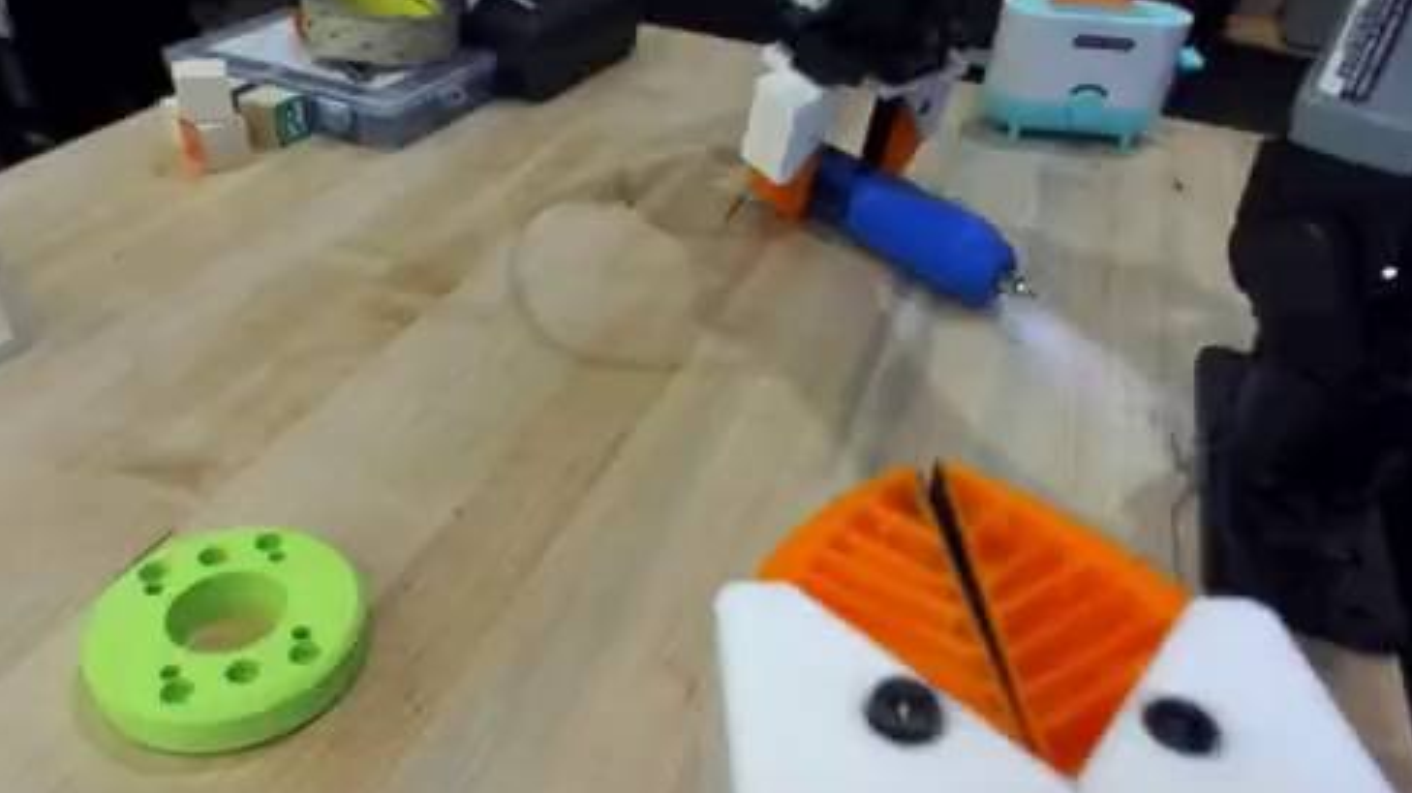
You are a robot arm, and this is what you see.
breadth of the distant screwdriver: 4 centimetres.
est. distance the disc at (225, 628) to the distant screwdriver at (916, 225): 41 centimetres.
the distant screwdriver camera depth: 58 centimetres.
